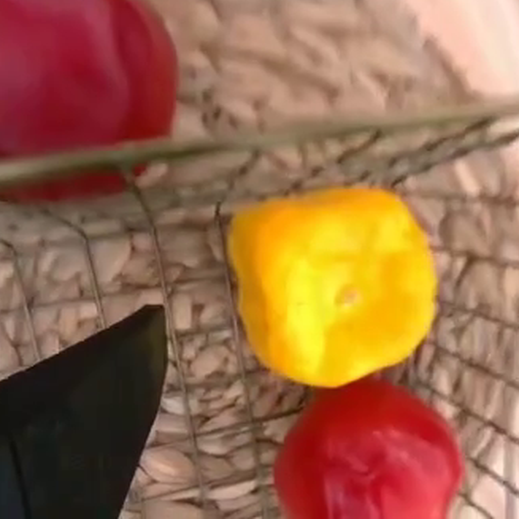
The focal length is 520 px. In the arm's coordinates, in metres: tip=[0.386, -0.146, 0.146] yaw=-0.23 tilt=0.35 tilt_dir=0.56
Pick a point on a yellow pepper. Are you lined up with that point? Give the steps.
Yellow pepper: pixel (329, 246)
Going straight down, the gripper lands at: (291, 269)
Gap right in the picture ≈ 0.013 m
Gap up in the picture ≈ 0.007 m
Picture right, in the arm's axes = (cos(yaw), sin(yaw)) = (cos(-0.23), sin(-0.23)) = (0.974, -0.228)
Picture up, in the arm's axes = (-sin(yaw), cos(yaw)) = (0.228, 0.974)
Move = gap right × picture right + gap up × picture up = 0.013 × (0.974, -0.228) + 0.007 × (0.228, 0.974) = (0.014, 0.004) m
Goal = tip + move = (0.386, -0.146) + (0.014, 0.004) = (0.400, -0.142) m
Length of the move = √(0.014² + 0.004²) = 0.015 m
Lined up (within 0.02 m)? 0.015 < 0.02, so yes
